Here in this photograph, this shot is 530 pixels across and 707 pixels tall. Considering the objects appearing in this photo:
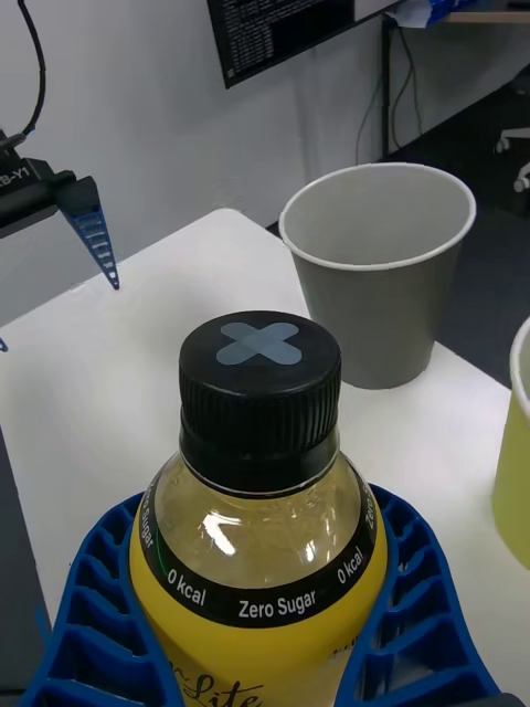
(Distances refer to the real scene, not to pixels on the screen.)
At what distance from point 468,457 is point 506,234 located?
5.564 feet

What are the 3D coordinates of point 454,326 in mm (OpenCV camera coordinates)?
(711, -113, 1587)

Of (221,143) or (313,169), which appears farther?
(313,169)

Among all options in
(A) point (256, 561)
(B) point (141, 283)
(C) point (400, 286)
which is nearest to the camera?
(A) point (256, 561)

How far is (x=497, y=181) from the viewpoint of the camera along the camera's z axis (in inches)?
83.30

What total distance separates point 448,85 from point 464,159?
19.70 inches

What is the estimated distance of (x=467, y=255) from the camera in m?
1.818

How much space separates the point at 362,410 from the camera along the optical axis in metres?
0.575

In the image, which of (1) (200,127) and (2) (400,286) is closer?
(2) (400,286)

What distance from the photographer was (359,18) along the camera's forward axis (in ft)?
5.057

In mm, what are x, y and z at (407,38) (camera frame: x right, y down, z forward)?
(718, -1556, 2089)

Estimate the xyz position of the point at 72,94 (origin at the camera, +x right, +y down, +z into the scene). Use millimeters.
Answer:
(-627, -877, 1430)

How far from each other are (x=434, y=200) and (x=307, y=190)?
152 millimetres

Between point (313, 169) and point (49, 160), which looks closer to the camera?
point (49, 160)

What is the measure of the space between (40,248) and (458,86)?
2456 millimetres

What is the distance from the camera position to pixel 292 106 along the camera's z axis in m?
1.932

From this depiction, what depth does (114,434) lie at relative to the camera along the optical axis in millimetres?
635

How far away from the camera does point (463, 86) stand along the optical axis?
251.9 cm

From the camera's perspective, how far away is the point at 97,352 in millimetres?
765

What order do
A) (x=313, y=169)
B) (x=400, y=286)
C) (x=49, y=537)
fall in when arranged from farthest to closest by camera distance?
(x=313, y=169) → (x=49, y=537) → (x=400, y=286)

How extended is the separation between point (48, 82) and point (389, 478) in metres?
1.582

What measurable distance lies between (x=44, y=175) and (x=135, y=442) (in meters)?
0.375

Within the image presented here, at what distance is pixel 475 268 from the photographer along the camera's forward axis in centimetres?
175.2
